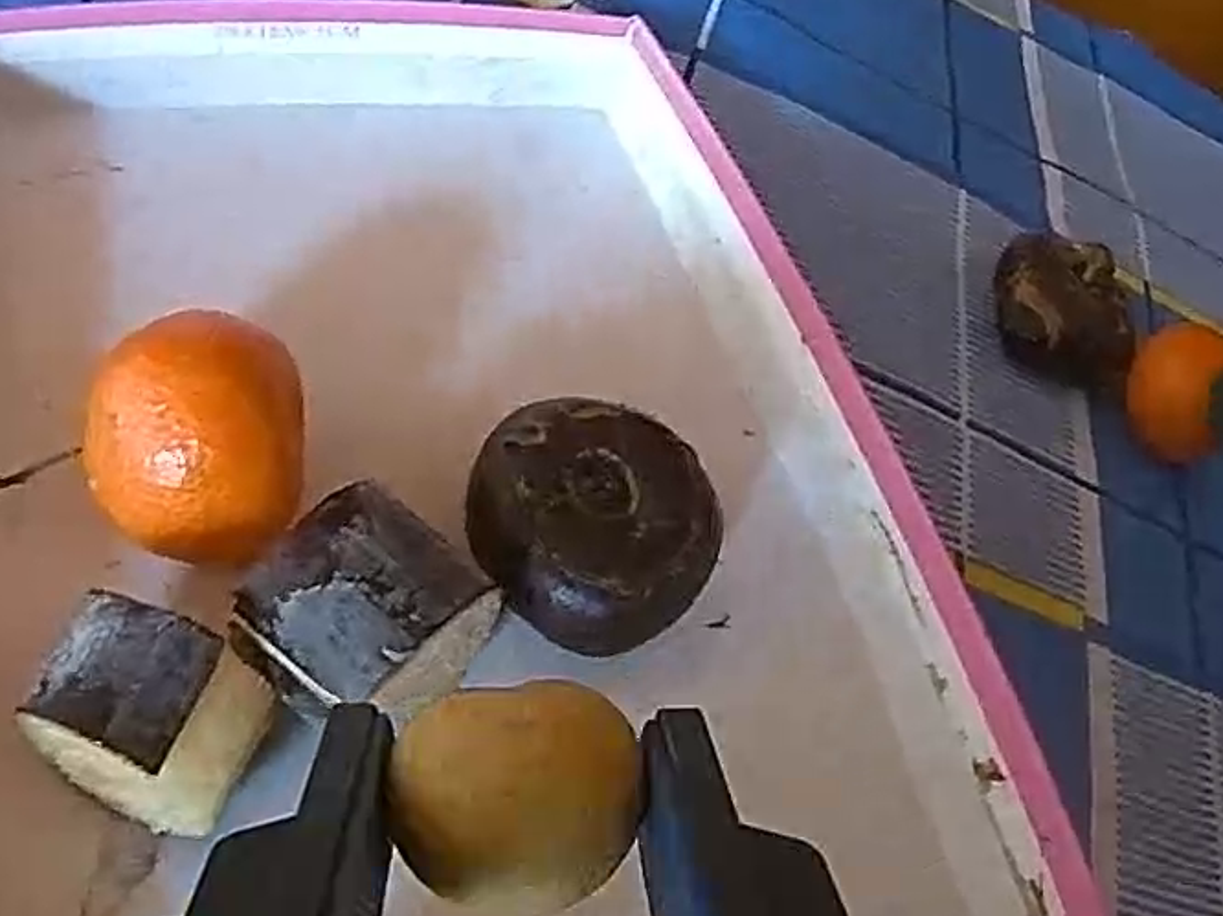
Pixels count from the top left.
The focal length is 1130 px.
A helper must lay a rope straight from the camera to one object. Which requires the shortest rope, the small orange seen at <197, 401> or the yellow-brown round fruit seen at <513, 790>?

The yellow-brown round fruit.

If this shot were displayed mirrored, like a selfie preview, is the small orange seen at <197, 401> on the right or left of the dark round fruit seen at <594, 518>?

Right.

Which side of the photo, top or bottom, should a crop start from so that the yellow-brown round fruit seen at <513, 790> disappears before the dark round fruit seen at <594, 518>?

Bottom.

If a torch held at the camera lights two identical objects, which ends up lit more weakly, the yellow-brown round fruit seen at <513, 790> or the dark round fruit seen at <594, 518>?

The dark round fruit.

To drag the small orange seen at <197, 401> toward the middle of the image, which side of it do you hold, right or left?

Right.

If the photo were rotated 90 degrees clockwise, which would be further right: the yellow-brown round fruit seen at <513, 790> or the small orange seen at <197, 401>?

The small orange.

